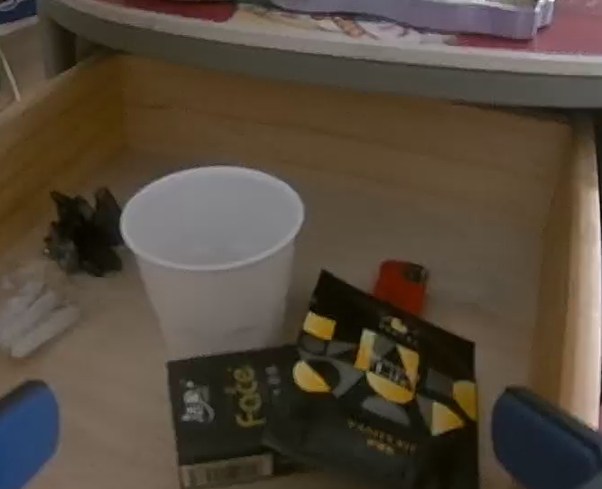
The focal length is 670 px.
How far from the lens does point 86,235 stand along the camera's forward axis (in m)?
0.308

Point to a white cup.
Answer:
(213, 253)

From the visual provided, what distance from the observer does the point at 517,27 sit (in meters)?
0.247

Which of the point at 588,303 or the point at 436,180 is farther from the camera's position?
the point at 436,180

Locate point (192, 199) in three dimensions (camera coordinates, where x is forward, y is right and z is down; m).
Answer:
(0.273, -0.044, -0.018)

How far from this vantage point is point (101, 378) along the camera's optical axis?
0.847 feet

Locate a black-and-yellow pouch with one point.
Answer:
[384, 388]

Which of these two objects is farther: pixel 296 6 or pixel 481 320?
pixel 481 320

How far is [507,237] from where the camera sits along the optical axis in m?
0.349

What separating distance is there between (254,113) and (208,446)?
0.215 metres

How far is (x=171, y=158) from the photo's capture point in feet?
1.342

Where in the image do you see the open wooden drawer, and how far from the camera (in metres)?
(588, 253), 0.227 metres

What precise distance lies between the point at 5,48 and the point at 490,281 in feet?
4.337

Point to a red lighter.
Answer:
(402, 284)

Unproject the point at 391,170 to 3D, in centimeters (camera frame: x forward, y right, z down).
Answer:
(36.7, 5.0, -4.1)

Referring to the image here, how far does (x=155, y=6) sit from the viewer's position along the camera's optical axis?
0.905 feet

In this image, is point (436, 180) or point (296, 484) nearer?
point (296, 484)

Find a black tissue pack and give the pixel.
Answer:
(217, 415)

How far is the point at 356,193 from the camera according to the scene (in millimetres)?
378

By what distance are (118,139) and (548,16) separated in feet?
0.861

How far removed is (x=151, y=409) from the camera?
247 millimetres

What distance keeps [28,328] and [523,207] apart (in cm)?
25.7
